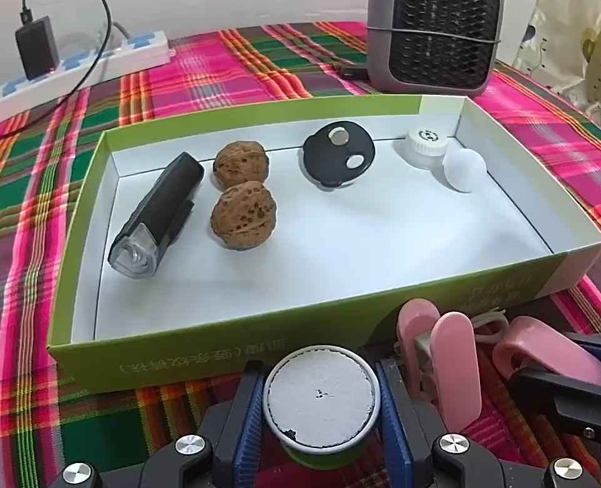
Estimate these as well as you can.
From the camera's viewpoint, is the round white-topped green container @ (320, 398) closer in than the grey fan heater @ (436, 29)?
Yep.

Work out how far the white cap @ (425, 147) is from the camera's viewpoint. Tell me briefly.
Around 21.9 cm.

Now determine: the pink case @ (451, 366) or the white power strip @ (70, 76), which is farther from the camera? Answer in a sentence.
The white power strip sits farther back.

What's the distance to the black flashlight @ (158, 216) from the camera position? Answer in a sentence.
I'd say 16.4 cm.

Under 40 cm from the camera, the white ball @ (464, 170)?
Yep.

